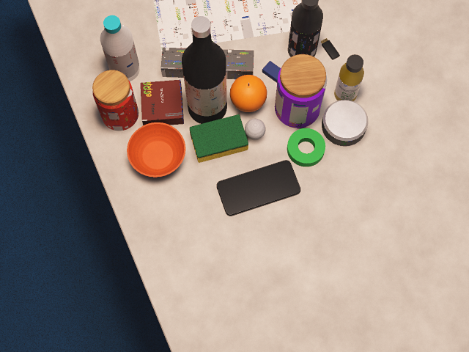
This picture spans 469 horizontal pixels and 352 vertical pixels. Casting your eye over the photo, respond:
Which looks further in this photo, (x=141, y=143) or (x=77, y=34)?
(x=77, y=34)

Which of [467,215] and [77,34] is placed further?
[77,34]

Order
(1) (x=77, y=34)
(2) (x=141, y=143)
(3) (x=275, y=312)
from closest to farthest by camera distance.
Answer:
(3) (x=275, y=312) < (2) (x=141, y=143) < (1) (x=77, y=34)

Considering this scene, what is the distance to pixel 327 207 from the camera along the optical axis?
4.616 ft

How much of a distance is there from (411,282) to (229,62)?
0.534 metres

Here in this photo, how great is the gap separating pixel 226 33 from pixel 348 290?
0.566 meters

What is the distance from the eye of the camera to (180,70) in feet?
4.820

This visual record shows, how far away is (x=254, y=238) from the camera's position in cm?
138.7

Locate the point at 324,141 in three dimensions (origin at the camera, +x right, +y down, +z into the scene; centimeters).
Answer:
(16.9, -6.4, 143.2)

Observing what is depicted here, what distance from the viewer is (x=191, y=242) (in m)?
1.385

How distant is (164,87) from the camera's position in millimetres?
1459

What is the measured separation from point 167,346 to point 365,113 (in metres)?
1.028

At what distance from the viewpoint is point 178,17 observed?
1.547 metres

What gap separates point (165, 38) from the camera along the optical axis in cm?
153.0

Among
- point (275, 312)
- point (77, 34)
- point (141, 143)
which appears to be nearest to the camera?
point (275, 312)

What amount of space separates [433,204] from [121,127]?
0.600 meters

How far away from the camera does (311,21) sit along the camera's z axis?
4.533 feet

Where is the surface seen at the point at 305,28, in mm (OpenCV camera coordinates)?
(130, -269, 1392)

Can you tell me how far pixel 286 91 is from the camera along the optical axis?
4.408 ft

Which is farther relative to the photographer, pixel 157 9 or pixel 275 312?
pixel 157 9

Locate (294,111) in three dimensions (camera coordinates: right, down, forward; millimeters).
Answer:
(109, -118, 1388)

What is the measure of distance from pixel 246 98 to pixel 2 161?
3.885ft

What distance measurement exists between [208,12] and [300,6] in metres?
0.248
